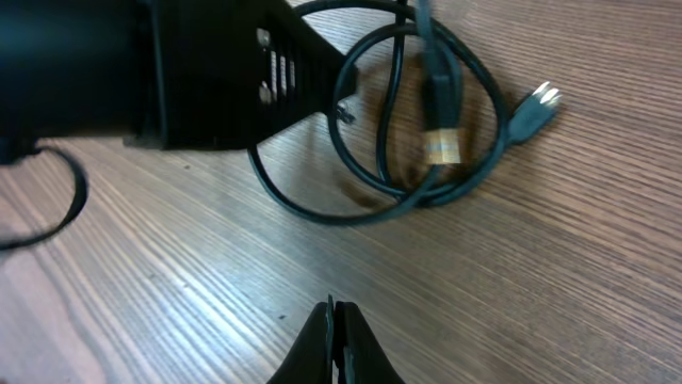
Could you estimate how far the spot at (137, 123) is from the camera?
approximately 10.9 centimeters
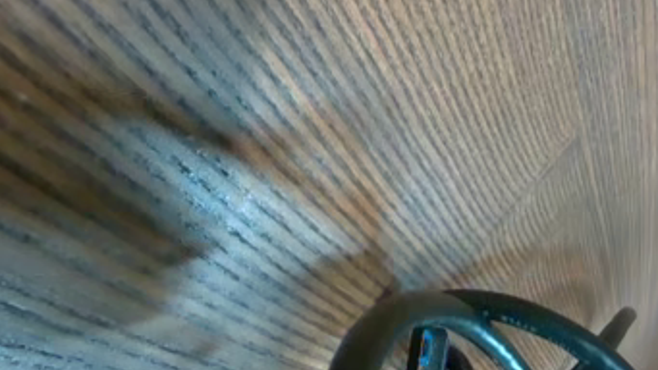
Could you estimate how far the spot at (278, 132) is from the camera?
approximately 9.2 centimeters
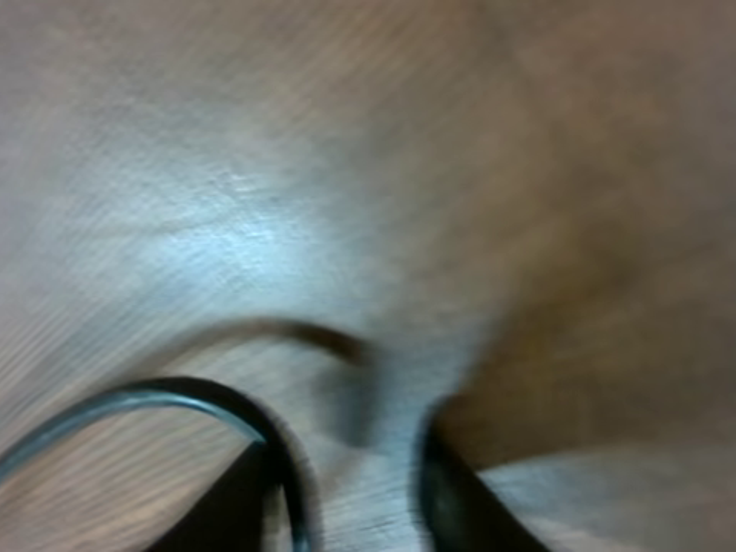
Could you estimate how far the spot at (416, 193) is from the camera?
approximately 7.6 centimeters
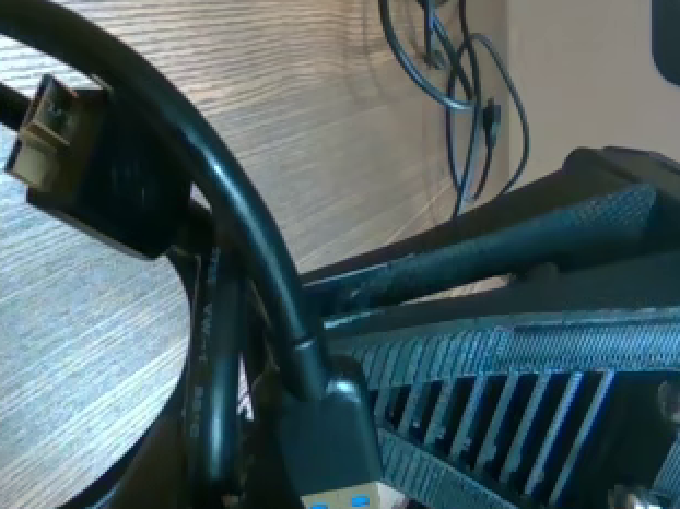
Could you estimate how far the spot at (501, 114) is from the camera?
approximately 83.1 centimeters
